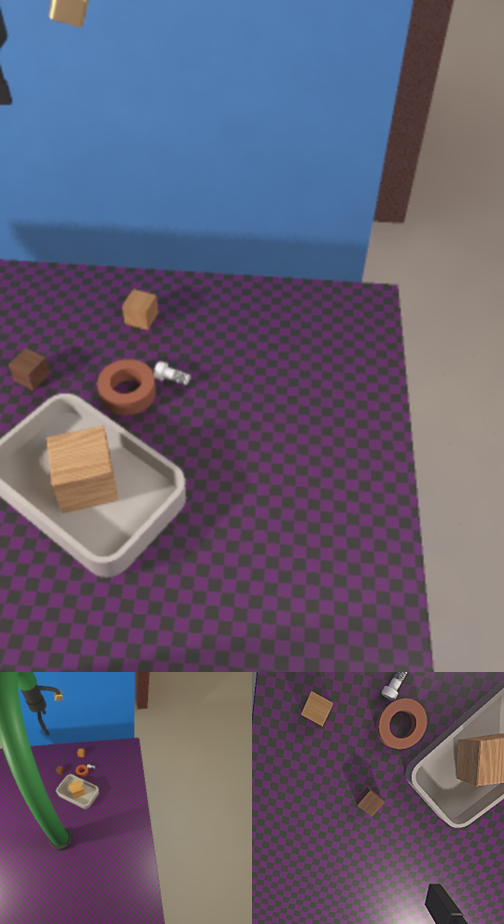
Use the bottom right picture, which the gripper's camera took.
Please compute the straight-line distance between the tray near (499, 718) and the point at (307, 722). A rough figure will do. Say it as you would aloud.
Twenty-four centimetres
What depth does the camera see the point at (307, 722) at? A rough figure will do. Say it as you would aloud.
Thirty-two centimetres
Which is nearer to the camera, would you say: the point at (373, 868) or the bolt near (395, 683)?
The bolt near (395, 683)
